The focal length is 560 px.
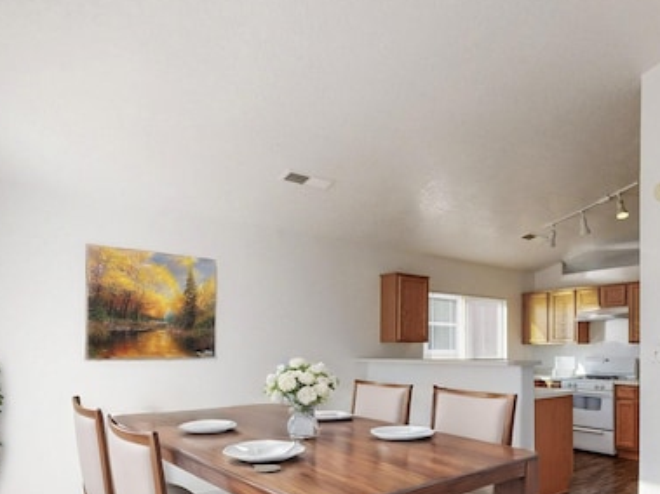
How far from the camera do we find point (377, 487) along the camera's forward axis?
70.4 inches

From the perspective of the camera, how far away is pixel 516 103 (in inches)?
147

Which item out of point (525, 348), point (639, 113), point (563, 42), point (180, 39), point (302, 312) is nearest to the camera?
point (180, 39)

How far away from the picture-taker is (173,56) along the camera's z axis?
279 cm

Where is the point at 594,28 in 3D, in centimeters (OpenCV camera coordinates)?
(138, -115, 322)

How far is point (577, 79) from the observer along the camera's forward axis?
363 centimetres

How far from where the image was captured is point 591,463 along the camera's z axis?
6.00 metres

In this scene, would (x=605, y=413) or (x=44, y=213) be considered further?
(x=605, y=413)

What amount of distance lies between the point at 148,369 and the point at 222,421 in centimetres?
160

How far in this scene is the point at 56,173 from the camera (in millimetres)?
3622

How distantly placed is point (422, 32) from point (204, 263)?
8.26 feet

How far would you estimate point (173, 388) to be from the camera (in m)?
4.27

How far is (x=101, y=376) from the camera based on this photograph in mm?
3897

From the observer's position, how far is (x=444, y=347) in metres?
7.15

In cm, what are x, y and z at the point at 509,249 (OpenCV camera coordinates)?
(206, 5, 688)

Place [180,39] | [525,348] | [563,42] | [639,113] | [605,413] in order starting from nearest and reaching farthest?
[180,39]
[563,42]
[639,113]
[605,413]
[525,348]

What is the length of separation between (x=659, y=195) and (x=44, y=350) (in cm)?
410

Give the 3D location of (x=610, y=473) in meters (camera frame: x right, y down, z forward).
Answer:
(2.61, 2.15, 5.52)

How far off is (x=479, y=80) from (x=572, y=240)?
3.87 metres

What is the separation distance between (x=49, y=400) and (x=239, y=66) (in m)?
2.57

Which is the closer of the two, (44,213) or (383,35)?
(383,35)

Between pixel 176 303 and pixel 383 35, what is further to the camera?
pixel 176 303

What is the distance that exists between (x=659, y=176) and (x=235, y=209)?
116 inches
